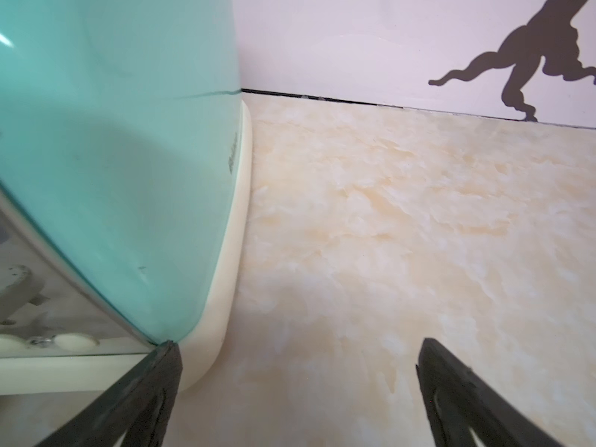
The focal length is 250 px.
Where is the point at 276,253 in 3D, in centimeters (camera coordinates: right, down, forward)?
(-1.7, 2.2, 20.0)

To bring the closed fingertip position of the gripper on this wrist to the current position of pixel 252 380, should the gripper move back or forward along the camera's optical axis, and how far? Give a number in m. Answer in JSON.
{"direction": "forward", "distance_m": 0.051}

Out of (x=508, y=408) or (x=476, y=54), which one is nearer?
(x=508, y=408)

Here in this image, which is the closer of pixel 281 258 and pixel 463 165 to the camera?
pixel 281 258

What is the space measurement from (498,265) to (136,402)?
259mm

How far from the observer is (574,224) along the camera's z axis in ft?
0.834

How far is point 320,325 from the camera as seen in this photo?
17.0 centimetres

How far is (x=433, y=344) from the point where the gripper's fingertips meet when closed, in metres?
0.051

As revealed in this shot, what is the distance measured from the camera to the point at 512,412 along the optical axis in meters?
0.066

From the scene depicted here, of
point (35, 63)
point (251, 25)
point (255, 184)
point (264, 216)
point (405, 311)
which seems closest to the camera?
point (35, 63)

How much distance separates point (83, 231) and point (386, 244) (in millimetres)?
201

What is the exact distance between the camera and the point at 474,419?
6.7 cm

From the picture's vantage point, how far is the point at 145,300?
0.096 metres

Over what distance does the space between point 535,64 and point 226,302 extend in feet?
1.756

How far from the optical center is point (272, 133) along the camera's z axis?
12.00 inches

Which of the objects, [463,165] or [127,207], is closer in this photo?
[127,207]

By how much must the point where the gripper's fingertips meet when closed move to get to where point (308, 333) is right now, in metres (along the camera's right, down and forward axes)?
(0.009, 0.020, 0.070)

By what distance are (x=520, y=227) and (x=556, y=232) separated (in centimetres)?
3.5

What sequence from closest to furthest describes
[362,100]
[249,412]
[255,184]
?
[249,412] < [255,184] < [362,100]

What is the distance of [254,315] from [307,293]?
0.040m

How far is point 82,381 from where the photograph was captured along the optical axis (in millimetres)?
115

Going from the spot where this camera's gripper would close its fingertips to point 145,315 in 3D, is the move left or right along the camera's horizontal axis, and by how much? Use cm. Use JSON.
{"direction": "left", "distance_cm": 5.9}

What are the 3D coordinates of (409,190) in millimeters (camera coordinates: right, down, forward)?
(116, -33, 263)

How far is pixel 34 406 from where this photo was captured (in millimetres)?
131

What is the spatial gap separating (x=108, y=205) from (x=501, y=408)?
121 mm

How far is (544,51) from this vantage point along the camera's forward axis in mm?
367

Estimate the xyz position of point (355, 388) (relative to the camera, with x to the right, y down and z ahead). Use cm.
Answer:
(3.3, 9.1, 15.0)
